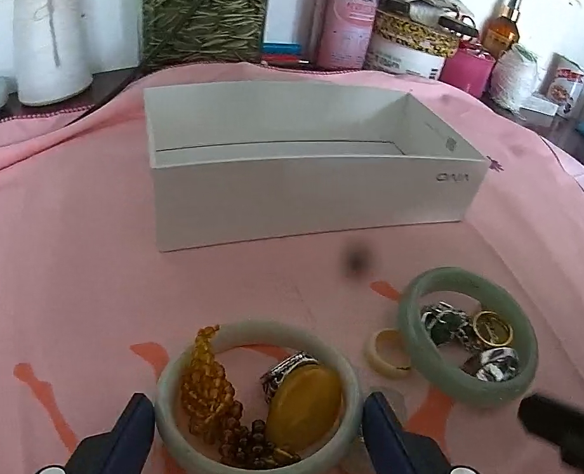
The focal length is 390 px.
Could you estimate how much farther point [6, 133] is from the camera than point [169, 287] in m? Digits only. 0.048
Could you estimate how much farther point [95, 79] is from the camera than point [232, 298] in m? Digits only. 0.176
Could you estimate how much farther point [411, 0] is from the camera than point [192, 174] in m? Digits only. 0.235
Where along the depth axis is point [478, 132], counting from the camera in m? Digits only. 0.366
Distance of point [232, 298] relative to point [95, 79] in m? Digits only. 0.310
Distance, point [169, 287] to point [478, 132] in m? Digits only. 0.348
